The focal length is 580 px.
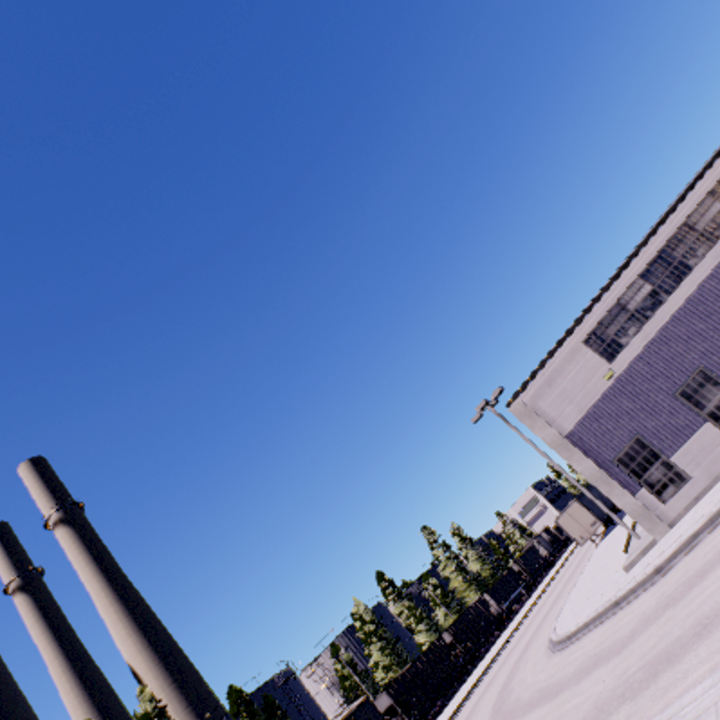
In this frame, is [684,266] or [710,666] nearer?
[710,666]

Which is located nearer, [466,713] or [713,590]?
[713,590]

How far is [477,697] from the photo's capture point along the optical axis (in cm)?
3501

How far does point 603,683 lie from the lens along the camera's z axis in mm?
14068

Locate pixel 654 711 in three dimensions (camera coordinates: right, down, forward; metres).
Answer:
(5.23, 6.24, 9.92)

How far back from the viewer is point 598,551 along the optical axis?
132ft

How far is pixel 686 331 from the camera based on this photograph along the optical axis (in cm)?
2180

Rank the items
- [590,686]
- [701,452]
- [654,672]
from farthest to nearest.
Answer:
[701,452] → [590,686] → [654,672]

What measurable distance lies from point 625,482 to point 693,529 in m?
4.81

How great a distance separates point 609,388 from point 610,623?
887cm

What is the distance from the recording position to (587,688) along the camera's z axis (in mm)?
14992

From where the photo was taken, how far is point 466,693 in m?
39.5

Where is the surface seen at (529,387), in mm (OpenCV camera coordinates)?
(7415, 1201, 24660)

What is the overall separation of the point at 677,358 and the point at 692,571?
9380 millimetres

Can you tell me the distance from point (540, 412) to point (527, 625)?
28899 mm

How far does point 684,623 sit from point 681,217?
629 inches

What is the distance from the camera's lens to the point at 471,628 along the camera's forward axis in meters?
59.9

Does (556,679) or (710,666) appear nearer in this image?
(710,666)

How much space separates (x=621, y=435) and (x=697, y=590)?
990cm

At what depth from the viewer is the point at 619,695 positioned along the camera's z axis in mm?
12228

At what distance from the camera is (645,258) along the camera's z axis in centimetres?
2271

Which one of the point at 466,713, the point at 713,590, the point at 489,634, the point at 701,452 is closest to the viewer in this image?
the point at 713,590

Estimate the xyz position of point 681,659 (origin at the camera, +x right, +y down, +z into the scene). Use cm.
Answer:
(623, 579, 1080)
